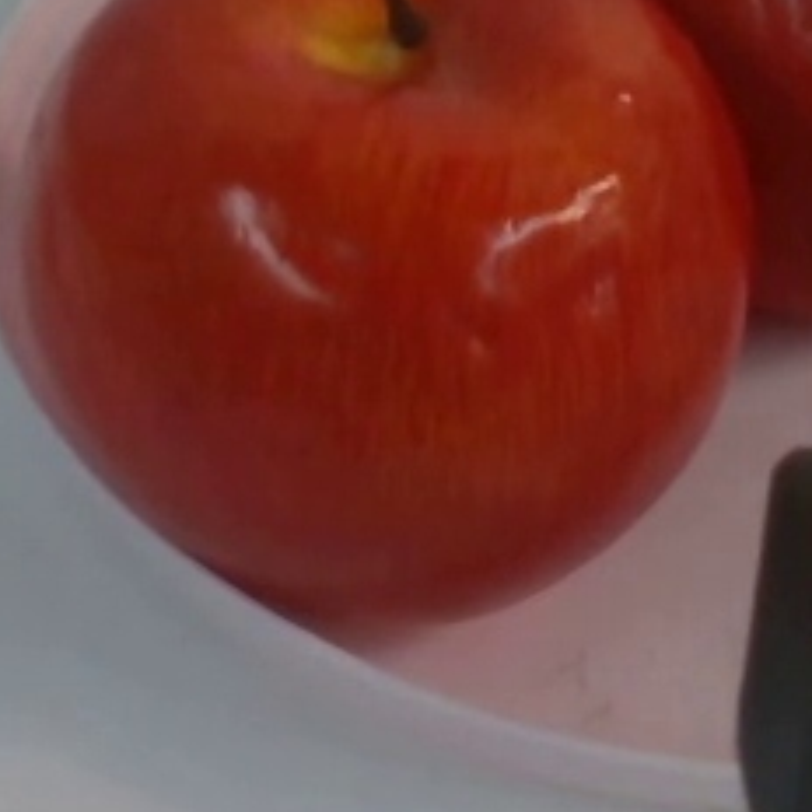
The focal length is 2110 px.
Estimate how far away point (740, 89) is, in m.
0.24
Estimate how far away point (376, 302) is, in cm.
20.1
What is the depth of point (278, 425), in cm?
20.8
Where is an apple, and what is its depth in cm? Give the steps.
Position in the image: (386, 204)
Endpoints: (22, 242), (746, 270)
Size in the image = √((746 - 22)² + (270 - 242)²) = 725 px
Real size ≈ 7.6 cm
Depth = focal length × real size / size in the image = 2110 × 7.6 / 725 = 22.1 cm
